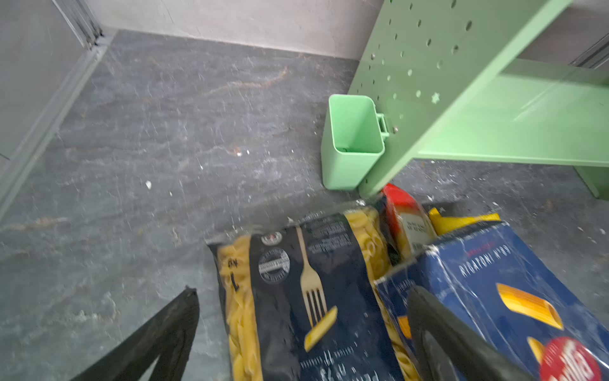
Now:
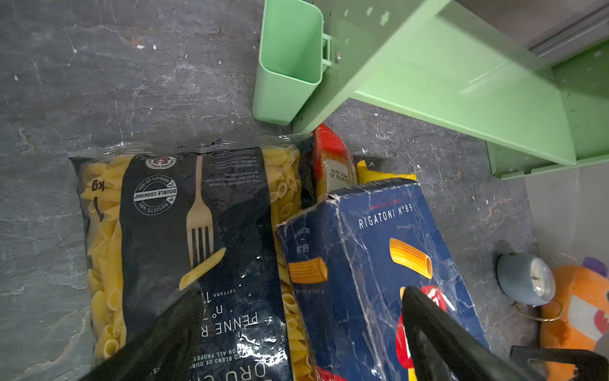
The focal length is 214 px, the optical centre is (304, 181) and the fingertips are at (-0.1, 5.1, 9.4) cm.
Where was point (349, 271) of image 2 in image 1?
[469, 320]
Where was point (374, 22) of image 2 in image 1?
[425, 101]
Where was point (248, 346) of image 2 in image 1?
out of view
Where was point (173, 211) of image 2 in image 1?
[289, 277]
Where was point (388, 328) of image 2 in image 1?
out of view
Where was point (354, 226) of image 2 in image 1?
[457, 273]
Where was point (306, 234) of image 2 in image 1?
[411, 286]
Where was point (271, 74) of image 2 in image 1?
[343, 154]
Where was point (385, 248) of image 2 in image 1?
[494, 294]
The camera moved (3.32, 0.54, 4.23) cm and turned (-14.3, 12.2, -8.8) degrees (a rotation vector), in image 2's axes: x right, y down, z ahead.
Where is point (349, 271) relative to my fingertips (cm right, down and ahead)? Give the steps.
In image 1: (469, 320)
Lens distortion: small, but non-square pixels can throw off triangulation
Depth: about 12.7 cm
Right of the camera: about 2.7 cm
Down from the camera: about 5.0 cm
Offset = (right, down, depth) - fingertips = (2.7, 5.0, 12.7) - (-0.1, 5.1, 9.4) = (2.8, -0.1, 3.3) cm
Between the fingers? no
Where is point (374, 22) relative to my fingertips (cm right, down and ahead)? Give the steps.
In image 1: (425, 101)
Lens distortion: small, but non-square pixels can throw off triangulation
Depth: about 16.4 cm
Right of the camera: about 5.4 cm
Down from the camera: about -11.4 cm
Offset = (right, down, depth) - fingertips = (5.4, -11.4, 16.4) - (-0.1, 5.1, 9.4) = (5.5, -16.5, 7.0) cm
Between the fingers? no
